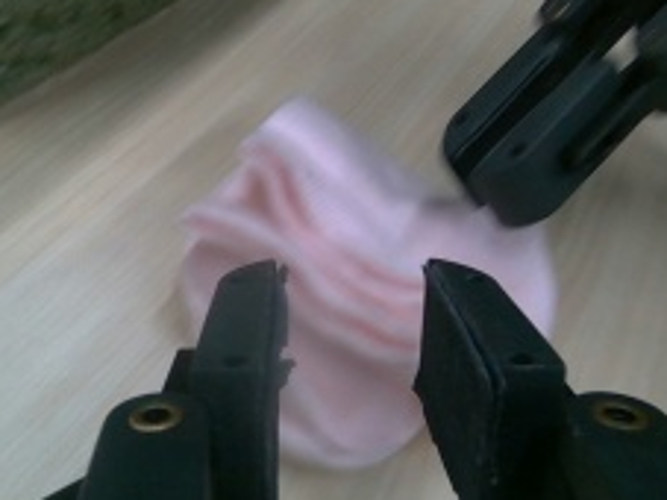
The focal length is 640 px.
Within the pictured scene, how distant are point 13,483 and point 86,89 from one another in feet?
0.367

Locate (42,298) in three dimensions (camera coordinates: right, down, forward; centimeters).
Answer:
(-6.9, 1.1, 14.5)

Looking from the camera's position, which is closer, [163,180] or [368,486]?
[368,486]

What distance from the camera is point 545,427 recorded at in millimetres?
68

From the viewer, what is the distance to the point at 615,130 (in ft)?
0.470

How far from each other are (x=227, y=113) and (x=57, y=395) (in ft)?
0.340

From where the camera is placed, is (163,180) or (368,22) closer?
(163,180)

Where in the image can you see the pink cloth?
(359, 275)

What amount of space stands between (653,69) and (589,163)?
2.3 centimetres

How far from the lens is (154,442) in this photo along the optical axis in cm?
6.1

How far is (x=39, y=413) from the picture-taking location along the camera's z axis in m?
0.132

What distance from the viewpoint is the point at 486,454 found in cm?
6.9

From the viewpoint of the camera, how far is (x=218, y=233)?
159 mm

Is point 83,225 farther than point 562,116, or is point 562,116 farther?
point 83,225

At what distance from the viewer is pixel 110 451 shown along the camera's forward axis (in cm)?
6.0

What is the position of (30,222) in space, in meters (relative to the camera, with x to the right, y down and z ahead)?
(-0.075, -0.007, 0.154)

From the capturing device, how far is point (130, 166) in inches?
6.91

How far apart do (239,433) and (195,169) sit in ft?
0.420
